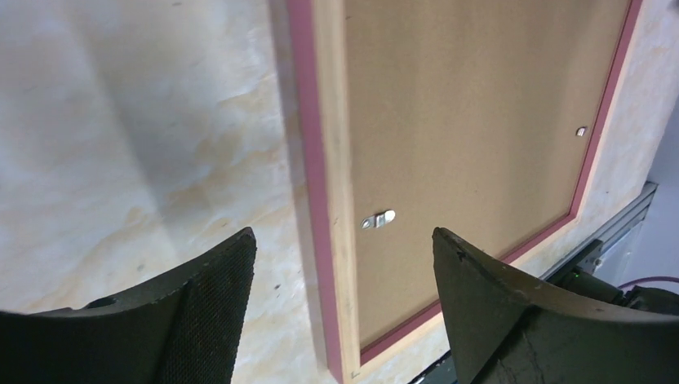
Tell me which of point (401, 36) and point (422, 260) sits nearer to the lens.
Options: point (422, 260) | point (401, 36)
-> point (401, 36)
Where along the depth axis is point (420, 327), counting from the camera?
Options: 168 mm | 278 mm
-> 278 mm
Point (378, 256) further away than point (210, 127)?
Options: No | Yes
-> Yes
For this image, determine the depth of point (271, 299).
Options: 26 mm | 52 mm | 102 mm | 203 mm
-> 203 mm
Range to point (547, 65)?
Options: 266 mm | 139 mm
-> 266 mm
If I drew a straight line from point (378, 256) to point (420, 327), how long would it be?
Options: 91 mm | 174 mm | 333 mm
-> 91 mm
How long would a straight line from point (401, 36) to point (422, 260) be?
Options: 316 mm | 158 mm
-> 158 mm
